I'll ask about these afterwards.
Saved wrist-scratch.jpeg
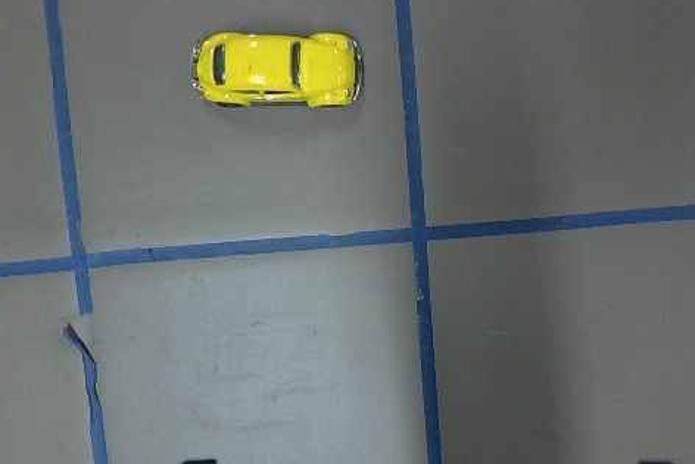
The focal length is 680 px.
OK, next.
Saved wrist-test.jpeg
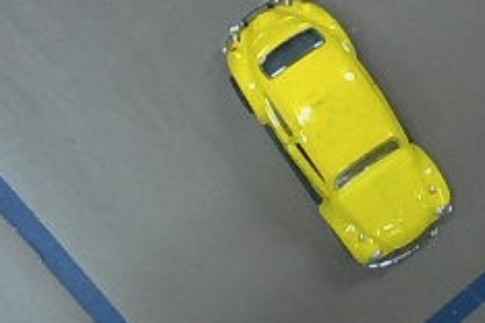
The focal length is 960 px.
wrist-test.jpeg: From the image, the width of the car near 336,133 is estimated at 0.043 m.
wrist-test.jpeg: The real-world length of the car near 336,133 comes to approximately 0.108 m.
